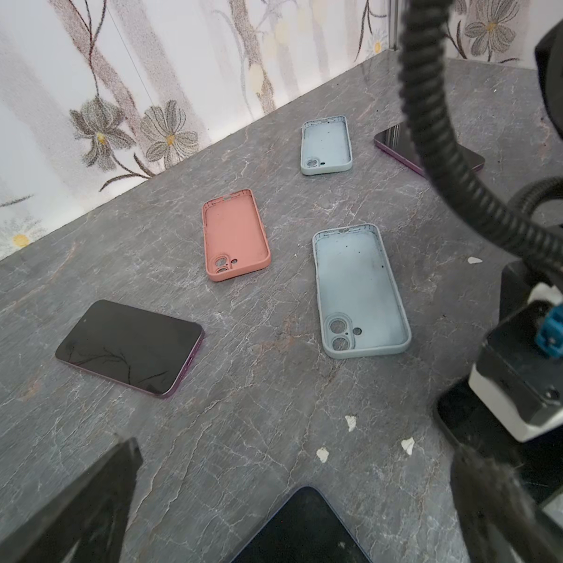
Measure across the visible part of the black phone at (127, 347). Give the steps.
Physical size ≈ 7.2 cm
Opposite edges: (116, 381), (141, 309)
Apparent size = √((141 - 116)² + (381 - 309)²) = 76 px
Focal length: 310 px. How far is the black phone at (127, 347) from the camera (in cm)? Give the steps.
Distance = focal length × physical size / apparent size = 310 × 7.2 / 76 = 29.4 cm
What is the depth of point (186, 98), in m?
0.56
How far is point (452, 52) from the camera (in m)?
0.70
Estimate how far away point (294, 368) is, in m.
0.27
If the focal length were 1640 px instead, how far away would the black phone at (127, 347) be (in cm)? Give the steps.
Distance = focal length × physical size / apparent size = 1640 × 7.2 / 76 = 155.4 cm
